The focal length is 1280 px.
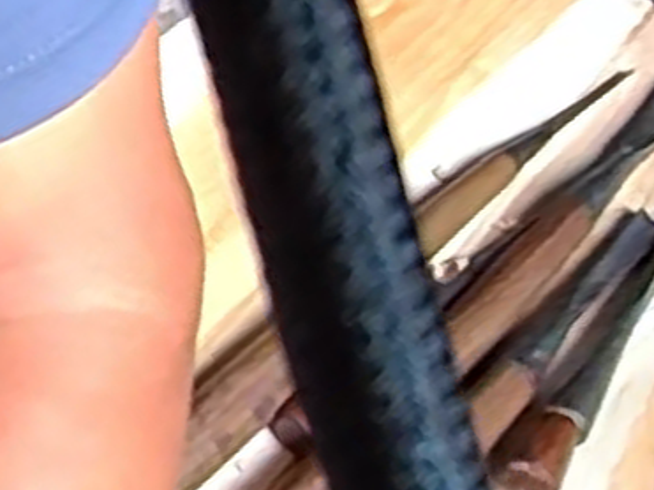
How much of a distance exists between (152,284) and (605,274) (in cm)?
17.4

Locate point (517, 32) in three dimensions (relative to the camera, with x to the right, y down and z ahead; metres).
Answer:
(0.072, -0.081, 0.481)

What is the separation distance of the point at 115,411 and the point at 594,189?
21.1 cm

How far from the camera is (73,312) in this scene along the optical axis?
238 mm

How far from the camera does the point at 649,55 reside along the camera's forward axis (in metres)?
0.49

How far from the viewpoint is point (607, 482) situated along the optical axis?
31.8cm

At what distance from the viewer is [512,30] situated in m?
0.48

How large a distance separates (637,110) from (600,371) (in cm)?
14.5

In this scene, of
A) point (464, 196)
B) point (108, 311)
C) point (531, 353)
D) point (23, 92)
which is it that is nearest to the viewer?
point (23, 92)

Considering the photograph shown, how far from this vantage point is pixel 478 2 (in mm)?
495

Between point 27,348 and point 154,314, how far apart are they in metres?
0.03

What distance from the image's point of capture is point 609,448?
0.33 m

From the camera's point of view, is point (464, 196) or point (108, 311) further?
point (464, 196)

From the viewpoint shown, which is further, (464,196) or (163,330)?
(464,196)

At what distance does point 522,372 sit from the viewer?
1.085ft

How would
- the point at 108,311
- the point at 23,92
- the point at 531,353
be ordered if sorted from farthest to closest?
the point at 531,353
the point at 108,311
the point at 23,92

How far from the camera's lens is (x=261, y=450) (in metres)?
0.33

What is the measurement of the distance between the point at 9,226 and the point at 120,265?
23mm

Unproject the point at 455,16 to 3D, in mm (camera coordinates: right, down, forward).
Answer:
(50, -88, 489)

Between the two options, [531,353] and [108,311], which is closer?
[108,311]

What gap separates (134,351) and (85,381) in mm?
15

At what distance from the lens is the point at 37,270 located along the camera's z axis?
0.776ft

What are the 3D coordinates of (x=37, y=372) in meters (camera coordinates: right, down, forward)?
(-0.052, 0.023, 0.231)
